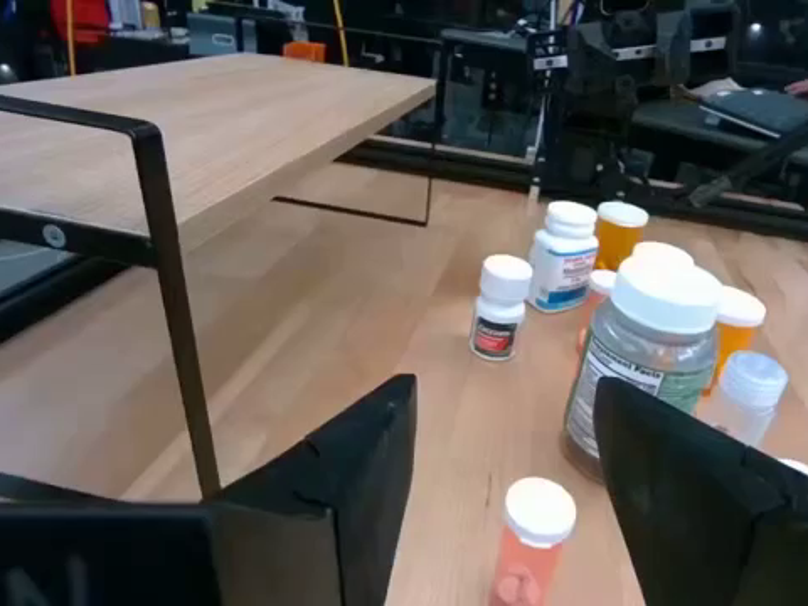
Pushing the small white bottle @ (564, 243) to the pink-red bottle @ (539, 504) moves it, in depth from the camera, closer
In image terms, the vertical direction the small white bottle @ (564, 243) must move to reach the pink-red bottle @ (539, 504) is down.
